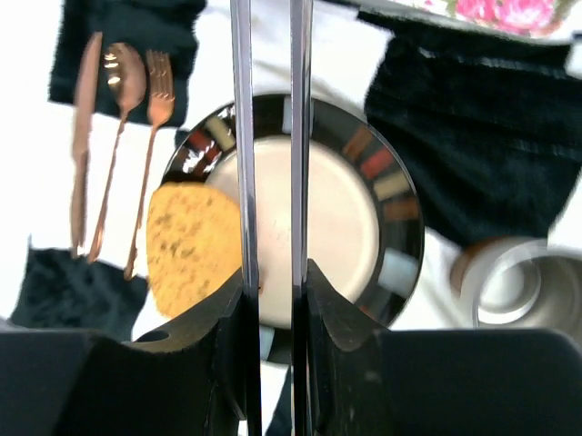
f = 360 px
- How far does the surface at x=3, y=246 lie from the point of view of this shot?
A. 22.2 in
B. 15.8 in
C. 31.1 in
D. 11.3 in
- B. 15.8 in
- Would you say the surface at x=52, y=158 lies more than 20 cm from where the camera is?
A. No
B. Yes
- B. Yes
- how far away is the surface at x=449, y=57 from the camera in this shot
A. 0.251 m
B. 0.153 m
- A. 0.251 m
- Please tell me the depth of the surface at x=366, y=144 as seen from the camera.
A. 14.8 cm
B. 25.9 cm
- B. 25.9 cm
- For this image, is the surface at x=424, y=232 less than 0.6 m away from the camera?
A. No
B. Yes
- B. Yes
